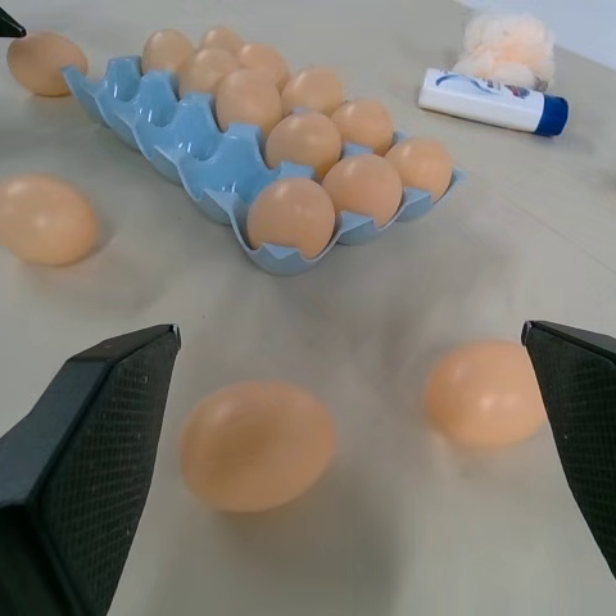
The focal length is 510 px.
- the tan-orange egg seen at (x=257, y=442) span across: 52 mm
